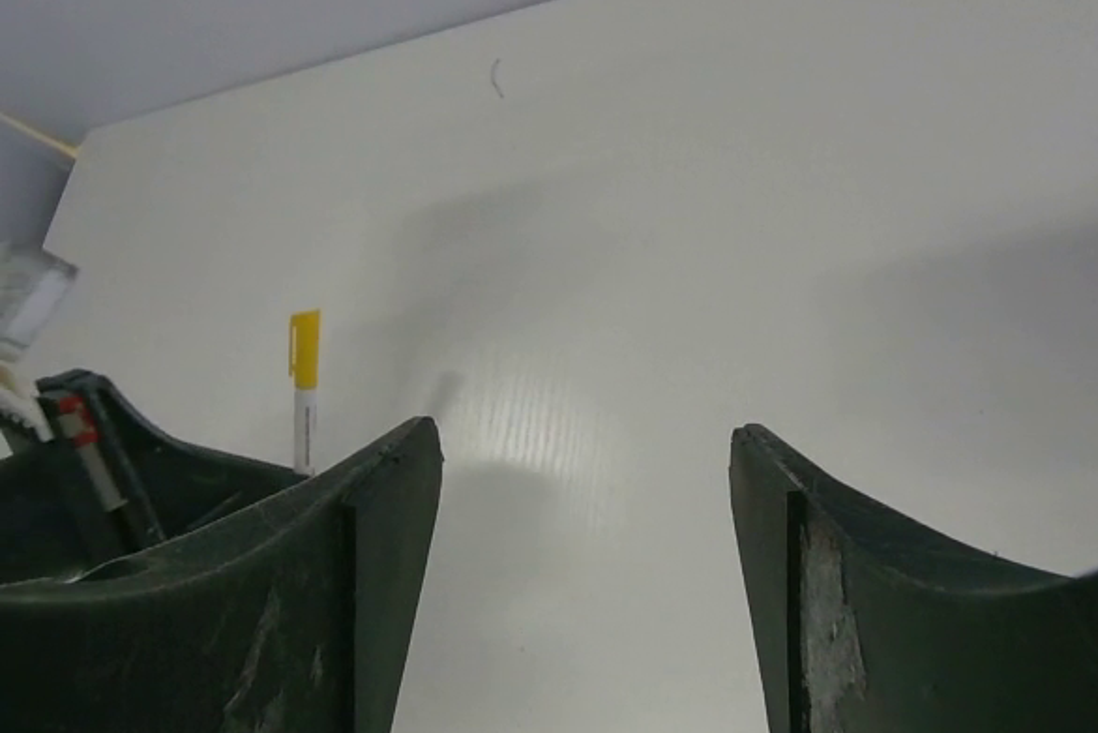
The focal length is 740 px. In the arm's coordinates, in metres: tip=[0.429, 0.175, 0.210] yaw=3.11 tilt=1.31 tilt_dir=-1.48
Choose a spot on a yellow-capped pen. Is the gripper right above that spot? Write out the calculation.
Yellow-capped pen: at (306, 360)
Where the gripper would land: (799, 551)
Offset right in the picture ≈ -0.278 m
Offset up in the picture ≈ 0.122 m
Picture right, in the arm's axes = (cos(yaw), sin(yaw)) = (cos(3.11), sin(3.11)) = (-1.000, 0.032)
Picture up, in the arm's axes = (-sin(yaw), cos(yaw)) = (-0.032, -1.000)
Move = offset right · picture right + offset up · picture up = -0.278 · (-1.000, 0.032) + 0.122 · (-0.032, -1.000) = (0.274, -0.131) m
New position = tip + move = (0.429, 0.175) + (0.274, -0.131) = (0.703, 0.044) m
Length of the move = √(0.274² + (-0.131)²) = 0.304 m
Lined up (within 0.02 m)? 0.304 ≥ 0.02, so no
